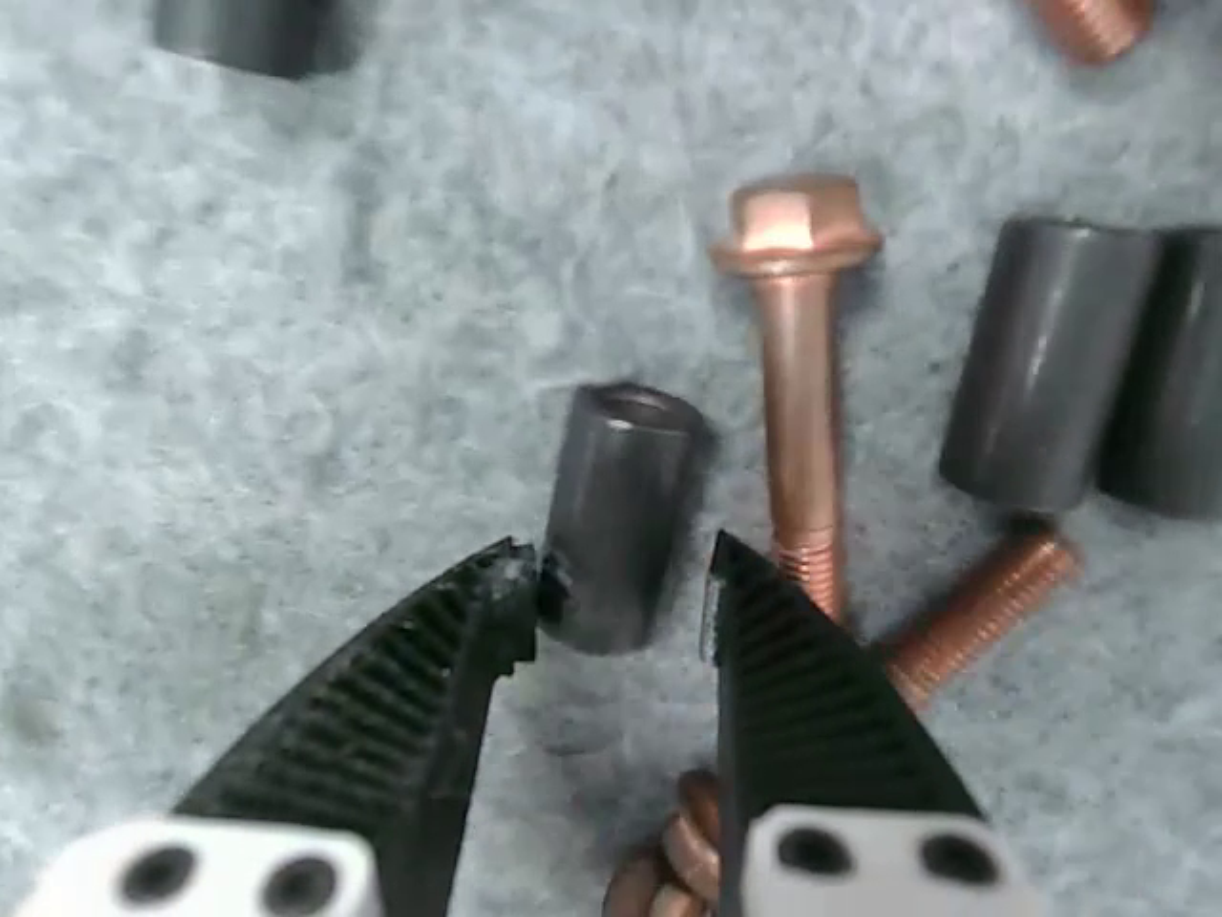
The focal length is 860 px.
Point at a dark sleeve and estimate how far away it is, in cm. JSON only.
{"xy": [617, 503], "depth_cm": 11.5}
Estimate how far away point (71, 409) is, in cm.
13.1
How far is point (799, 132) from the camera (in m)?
0.11
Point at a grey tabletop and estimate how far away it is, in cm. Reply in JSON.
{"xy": [228, 383], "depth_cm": 12.9}
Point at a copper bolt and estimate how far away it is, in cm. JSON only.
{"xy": [793, 383], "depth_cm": 11.2}
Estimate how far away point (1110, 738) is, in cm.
13.3
